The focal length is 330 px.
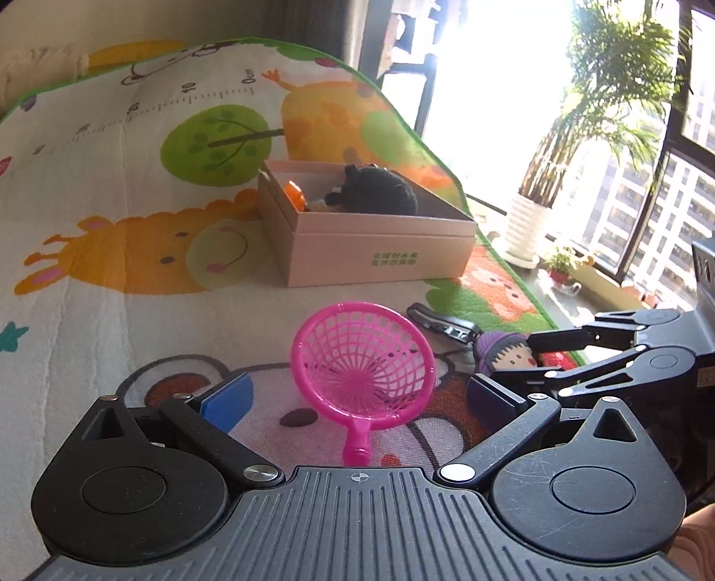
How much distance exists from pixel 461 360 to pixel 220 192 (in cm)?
37.5

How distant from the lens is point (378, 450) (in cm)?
16.9

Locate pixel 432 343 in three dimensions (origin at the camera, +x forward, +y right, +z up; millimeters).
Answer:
(259, 60, -39)

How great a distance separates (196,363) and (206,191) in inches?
12.05

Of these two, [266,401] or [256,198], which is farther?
[256,198]

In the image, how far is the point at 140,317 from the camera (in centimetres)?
21.4

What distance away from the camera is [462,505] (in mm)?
51

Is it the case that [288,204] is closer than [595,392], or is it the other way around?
[595,392]

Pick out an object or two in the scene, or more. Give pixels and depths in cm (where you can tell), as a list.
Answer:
- pink box (380, 250): 29.8 cm
- pink net scoop (362, 362)

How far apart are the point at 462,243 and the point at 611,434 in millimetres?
286

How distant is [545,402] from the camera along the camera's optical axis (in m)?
0.089

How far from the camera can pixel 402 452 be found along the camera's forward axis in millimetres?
170

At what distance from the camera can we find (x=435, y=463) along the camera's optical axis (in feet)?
0.543

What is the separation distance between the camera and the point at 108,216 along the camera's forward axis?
345mm

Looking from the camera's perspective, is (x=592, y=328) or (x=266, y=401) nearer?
(x=266, y=401)

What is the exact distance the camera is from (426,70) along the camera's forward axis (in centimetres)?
238.8

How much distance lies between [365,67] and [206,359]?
1.200 metres

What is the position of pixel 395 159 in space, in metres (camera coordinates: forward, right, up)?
(0.548, 0.065, 0.236)
